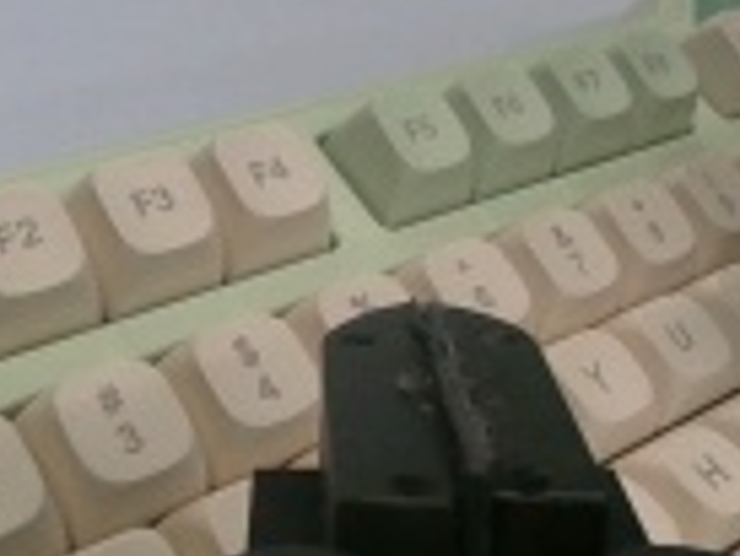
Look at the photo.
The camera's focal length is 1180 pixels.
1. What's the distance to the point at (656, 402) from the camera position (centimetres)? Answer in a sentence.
The estimated depth of the point at (656, 402) from the camera is 16.8 centimetres.
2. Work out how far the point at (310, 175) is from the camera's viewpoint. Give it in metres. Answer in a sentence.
Measured from the camera, the point at (310, 175) is 0.166 metres away.
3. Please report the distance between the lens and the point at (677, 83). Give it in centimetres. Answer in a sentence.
From the lens, the point at (677, 83) is about 21.4 centimetres away.
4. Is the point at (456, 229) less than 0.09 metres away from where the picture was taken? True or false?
False
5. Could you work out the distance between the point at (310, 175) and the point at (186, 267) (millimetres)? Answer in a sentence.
distance from the point at (310, 175) to the point at (186, 267) is roughly 25 millimetres
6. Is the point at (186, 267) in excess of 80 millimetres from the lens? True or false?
True
